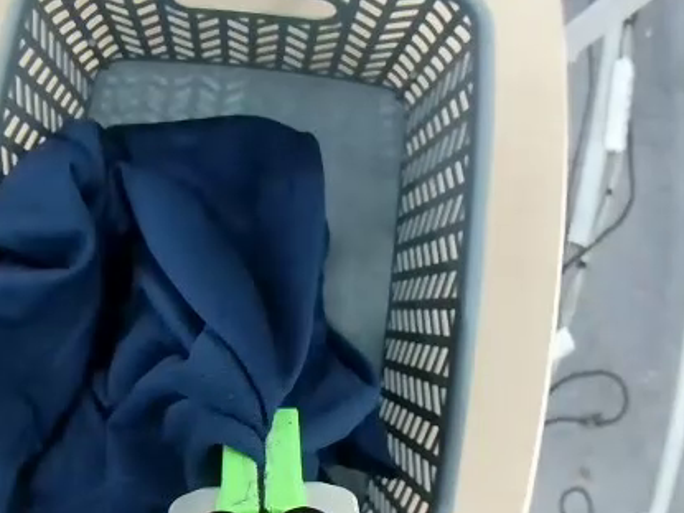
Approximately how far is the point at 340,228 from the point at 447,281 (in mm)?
113

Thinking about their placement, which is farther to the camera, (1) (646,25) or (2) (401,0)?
(1) (646,25)

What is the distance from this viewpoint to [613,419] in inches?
53.08

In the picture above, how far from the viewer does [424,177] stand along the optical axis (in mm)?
327

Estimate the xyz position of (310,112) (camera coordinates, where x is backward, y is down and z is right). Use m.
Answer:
(-0.372, -0.090, -0.018)

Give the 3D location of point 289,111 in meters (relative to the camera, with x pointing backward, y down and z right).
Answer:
(-0.370, -0.091, -0.032)

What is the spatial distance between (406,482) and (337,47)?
240mm

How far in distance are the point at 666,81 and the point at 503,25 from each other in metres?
1.370

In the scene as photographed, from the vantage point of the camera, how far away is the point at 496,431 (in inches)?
14.66

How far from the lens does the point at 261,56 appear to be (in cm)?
35.3

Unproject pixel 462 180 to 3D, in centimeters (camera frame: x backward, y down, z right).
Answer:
(-27.0, -3.5, 5.5)

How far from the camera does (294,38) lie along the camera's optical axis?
0.327 metres

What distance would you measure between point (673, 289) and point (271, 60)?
1.404 metres

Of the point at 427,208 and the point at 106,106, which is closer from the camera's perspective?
the point at 427,208

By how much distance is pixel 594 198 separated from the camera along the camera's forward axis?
4.551 ft

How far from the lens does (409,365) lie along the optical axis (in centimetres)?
30.8

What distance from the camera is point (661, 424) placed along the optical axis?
1.371 meters

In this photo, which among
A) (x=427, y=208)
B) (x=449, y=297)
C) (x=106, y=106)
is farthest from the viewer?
(x=106, y=106)

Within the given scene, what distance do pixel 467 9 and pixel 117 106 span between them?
0.218 meters

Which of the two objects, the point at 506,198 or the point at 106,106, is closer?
the point at 106,106

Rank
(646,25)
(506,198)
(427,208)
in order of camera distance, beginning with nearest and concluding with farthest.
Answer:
(427,208), (506,198), (646,25)

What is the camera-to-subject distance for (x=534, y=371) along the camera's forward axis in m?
0.381

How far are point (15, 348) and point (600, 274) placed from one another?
4.536 ft
